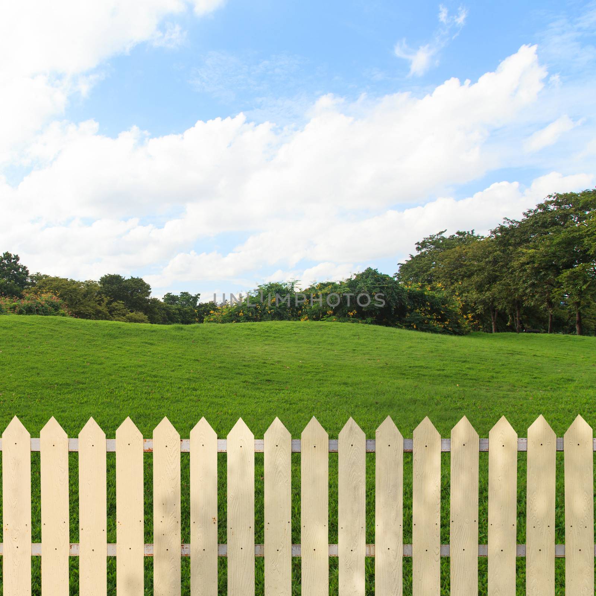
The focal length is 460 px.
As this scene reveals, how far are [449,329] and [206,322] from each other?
10663 mm

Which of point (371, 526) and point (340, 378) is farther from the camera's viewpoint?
point (340, 378)

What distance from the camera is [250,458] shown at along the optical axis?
286cm

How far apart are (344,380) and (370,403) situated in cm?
165

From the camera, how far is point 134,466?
2889 mm

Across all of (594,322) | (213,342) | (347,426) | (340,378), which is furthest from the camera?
(594,322)

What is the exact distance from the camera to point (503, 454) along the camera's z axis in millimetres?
2918

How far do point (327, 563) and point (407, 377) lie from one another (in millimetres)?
7647

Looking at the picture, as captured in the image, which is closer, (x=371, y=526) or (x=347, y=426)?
(x=347, y=426)

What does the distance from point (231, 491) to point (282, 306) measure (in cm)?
1706

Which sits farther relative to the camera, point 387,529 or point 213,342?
point 213,342

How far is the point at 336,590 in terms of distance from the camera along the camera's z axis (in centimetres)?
341

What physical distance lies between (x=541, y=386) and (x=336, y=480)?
697 centimetres

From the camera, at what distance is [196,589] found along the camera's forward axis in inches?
113

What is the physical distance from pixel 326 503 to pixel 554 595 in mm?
1656

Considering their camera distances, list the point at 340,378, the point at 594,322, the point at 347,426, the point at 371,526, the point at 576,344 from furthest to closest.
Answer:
the point at 594,322 > the point at 576,344 > the point at 340,378 > the point at 371,526 > the point at 347,426

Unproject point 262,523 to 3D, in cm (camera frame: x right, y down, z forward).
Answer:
(-33, 212, 432)

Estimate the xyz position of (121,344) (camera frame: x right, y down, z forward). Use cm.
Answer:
(-459, 121, 1195)

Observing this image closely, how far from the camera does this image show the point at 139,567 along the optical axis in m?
2.91

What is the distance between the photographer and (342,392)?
333 inches

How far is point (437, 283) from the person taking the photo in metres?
28.8

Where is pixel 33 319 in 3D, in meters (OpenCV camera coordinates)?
(-7.91, 0.65, 13.76)

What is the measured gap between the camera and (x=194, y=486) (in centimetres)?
287
